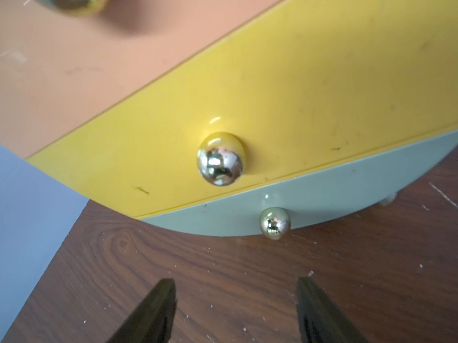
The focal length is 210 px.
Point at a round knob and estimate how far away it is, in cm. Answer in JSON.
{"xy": [220, 154], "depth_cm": 6.9}
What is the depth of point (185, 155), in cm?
8.1
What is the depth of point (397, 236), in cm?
16.2
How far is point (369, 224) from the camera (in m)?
0.175
